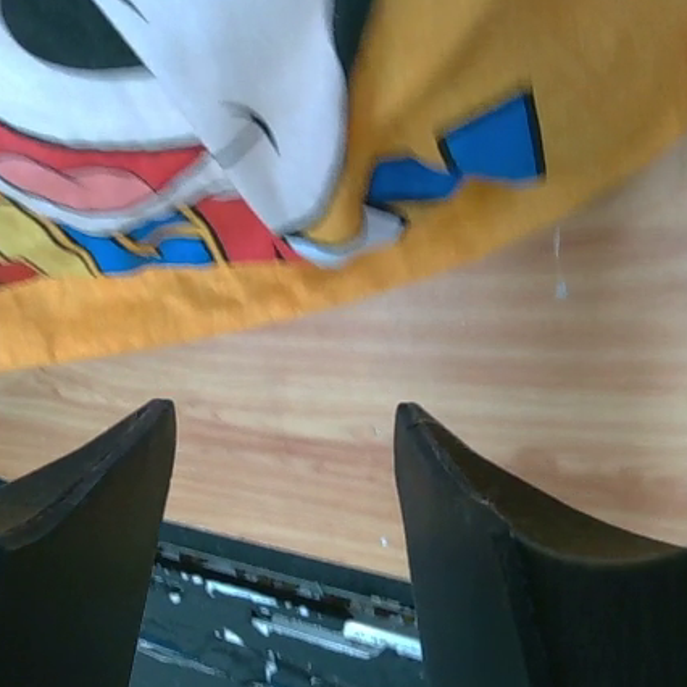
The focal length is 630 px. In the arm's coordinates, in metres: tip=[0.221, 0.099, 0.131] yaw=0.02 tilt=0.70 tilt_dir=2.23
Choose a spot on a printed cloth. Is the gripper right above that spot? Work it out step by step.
Printed cloth: pixel (204, 133)
Spot straight below the gripper: (432, 296)
Offset right in the image: about -0.039 m
Offset up in the image: about 0.065 m
Image right, in the arm's axes = (cos(yaw), sin(yaw)) = (cos(0.02), sin(0.02)) = (1.000, 0.020)
Image up, in the arm's axes = (-sin(yaw), cos(yaw)) = (-0.020, 1.000)
Move = offset right * image right + offset up * image up = -0.039 * (1.000, 0.020) + 0.065 * (-0.020, 1.000) = (-0.040, 0.064) m
Target = tip + move = (0.221, 0.099) + (-0.040, 0.064) = (0.181, 0.163) m
Distance to move = sqrt((-0.040)^2 + 0.064^2) = 0.075 m
Lined up (within 0.02 m)? 0.075 >= 0.02, so no
